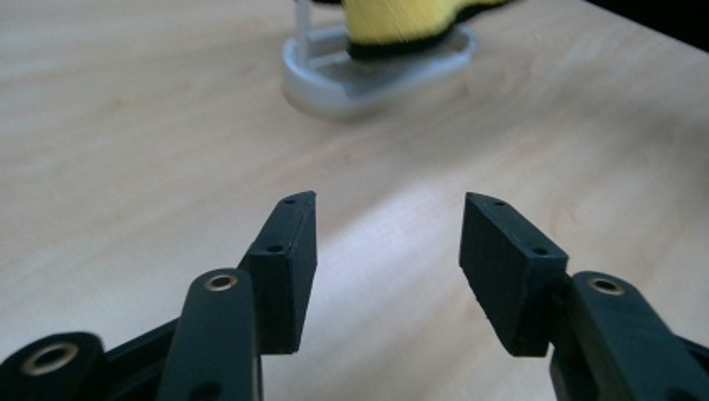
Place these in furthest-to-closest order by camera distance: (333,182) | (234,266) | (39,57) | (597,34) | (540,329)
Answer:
(597,34) > (39,57) > (333,182) > (234,266) > (540,329)

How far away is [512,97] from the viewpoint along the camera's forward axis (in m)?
0.29

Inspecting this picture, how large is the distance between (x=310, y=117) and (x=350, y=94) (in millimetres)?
31

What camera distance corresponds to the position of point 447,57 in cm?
28.7

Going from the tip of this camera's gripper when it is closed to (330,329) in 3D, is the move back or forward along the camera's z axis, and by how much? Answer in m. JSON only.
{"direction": "forward", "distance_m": 0.035}

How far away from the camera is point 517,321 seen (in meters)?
0.07

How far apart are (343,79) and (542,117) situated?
15.5 centimetres

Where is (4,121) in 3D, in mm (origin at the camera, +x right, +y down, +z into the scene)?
(-192, -44, 198)

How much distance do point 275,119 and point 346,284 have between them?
0.12 meters

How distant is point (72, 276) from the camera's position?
0.484ft

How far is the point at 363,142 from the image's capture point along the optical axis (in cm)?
22.8

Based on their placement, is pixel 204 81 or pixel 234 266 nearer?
pixel 234 266

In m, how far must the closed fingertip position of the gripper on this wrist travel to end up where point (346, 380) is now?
0.07

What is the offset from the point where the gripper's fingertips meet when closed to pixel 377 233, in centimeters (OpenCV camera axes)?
(0.2, 0.9, 7.1)

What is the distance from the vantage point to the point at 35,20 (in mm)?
267

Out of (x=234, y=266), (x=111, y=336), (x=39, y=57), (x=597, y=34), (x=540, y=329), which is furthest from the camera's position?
(x=597, y=34)

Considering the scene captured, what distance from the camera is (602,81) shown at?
33.2 cm

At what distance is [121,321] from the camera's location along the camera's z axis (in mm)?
139

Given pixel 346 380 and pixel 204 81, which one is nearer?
pixel 346 380

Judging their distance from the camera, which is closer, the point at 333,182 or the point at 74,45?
the point at 333,182

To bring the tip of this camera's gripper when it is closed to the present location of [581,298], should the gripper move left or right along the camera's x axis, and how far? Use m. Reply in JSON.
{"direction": "right", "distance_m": 0.030}

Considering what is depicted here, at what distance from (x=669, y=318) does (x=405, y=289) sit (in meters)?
0.13

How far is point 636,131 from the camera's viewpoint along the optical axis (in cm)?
28.3

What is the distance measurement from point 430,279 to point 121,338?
0.13 meters

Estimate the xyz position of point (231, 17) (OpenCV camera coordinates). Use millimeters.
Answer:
(-107, -159, 313)

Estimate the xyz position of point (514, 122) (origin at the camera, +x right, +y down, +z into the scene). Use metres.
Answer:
(0.117, -0.058, 0.266)

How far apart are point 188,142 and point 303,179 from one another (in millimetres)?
70
